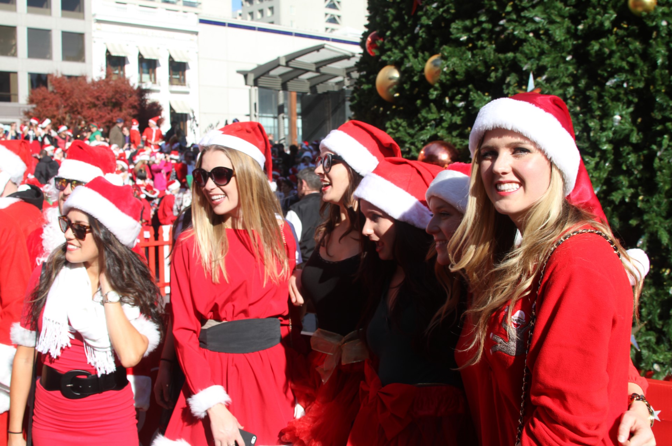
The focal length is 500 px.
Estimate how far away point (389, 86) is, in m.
5.33
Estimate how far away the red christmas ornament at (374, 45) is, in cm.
578.9
